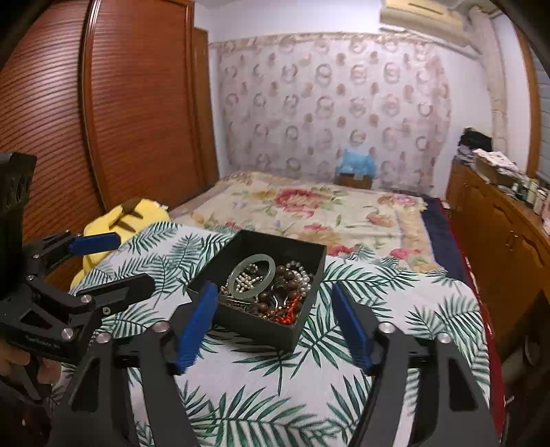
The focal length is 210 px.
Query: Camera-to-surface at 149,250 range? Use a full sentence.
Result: The z-distance from the camera to the surface at 149,250 is 37 centimetres.
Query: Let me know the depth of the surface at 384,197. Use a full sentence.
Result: Seen from the camera, the surface at 384,197 lies at a depth of 115 centimetres.
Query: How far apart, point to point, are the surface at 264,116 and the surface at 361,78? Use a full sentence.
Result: The vector from the surface at 264,116 to the surface at 361,78 has a length of 103 centimetres.
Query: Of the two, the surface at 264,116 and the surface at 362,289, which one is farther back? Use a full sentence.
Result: For the surface at 264,116 versus the surface at 362,289, the deeper object is the surface at 264,116.
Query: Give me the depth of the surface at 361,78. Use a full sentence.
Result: From the look of it, the surface at 361,78 is 140 centimetres from the camera.
